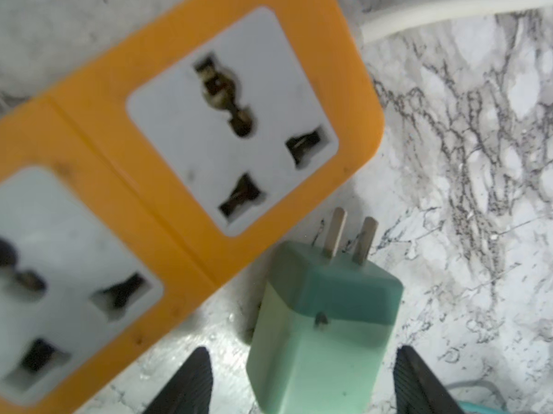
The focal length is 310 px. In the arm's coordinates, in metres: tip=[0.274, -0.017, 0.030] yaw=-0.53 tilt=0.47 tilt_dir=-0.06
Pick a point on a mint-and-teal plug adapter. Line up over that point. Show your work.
Mint-and-teal plug adapter: at (323, 336)
Going straight down, the gripper lands at: (297, 361)
Error right in the image ≈ 0.007 m
Error up in the image ≈ 0.010 m
Image right, in the arm's axes = (cos(yaw), sin(yaw)) = (cos(-0.53), sin(-0.53)) = (0.863, -0.506)
Image up, in the arm's axes = (-sin(yaw), cos(yaw)) = (0.506, 0.863)
Move = error right × image right + error up × image up = 0.007 × (0.863, -0.506) + 0.010 × (0.506, 0.863) = (0.011, 0.005) m
Target = tip + move = (0.274, -0.017) + (0.011, 0.005) = (0.285, -0.012) m
Distance to move = √(0.011² + 0.005²) = 0.012 m
Lined up to begin with (within 0.02 m)? 0.012 < 0.02, so yes
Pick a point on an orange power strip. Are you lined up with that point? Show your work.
Orange power strip: at (113, 172)
Going straight down, the gripper lands at: (297, 361)
Error right in the image ≈ -0.040 m
Error up in the image ≈ 0.062 m
Image right, in the arm's axes = (cos(yaw), sin(yaw)) = (cos(-0.53), sin(-0.53)) = (0.863, -0.506)
Image up, in the arm's axes = (-sin(yaw), cos(yaw)) = (0.506, 0.863)
Move = error right × image right + error up × image up = -0.040 × (0.863, -0.506) + 0.062 × (0.506, 0.863) = (-0.003, 0.074) m
Target = tip + move = (0.274, -0.017) + (-0.003, 0.074) = (0.271, 0.057) m
Distance to move = √((-0.003)² + 0.074²) = 0.074 m
Lined up (within 0.02 m)? 0.074 ≥ 0.02, so no
